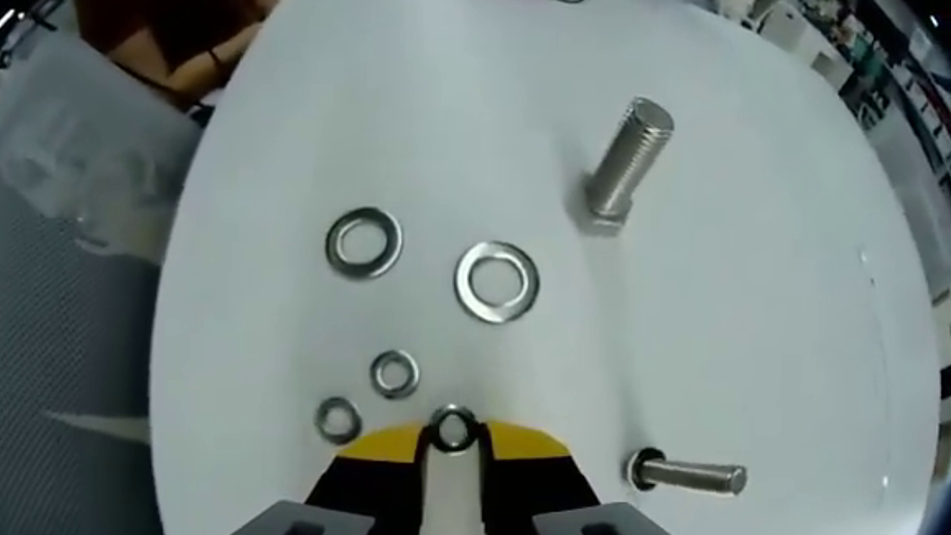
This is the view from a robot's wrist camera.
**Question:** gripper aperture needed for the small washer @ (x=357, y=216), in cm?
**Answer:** about 3.6 centimeters

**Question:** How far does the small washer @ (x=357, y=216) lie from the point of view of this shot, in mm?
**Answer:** about 161 millimeters

